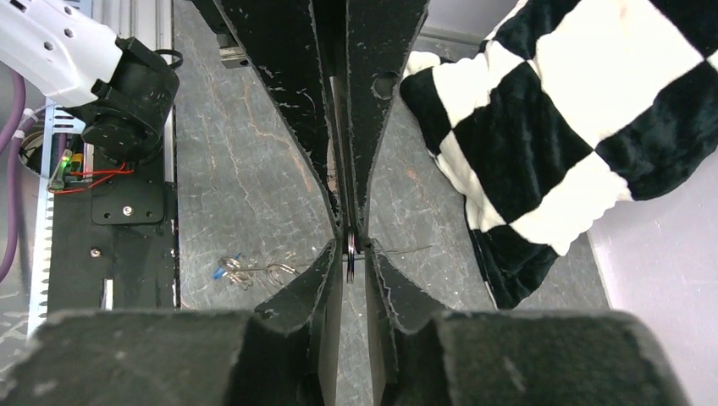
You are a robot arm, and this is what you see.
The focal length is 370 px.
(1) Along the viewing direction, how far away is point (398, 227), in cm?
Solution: 53.8
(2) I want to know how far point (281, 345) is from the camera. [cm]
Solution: 4.3
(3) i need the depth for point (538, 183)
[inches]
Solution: 18.9
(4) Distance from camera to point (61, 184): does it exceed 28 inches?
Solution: no
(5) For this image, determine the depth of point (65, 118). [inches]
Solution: 16.3
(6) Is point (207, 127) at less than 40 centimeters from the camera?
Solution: no
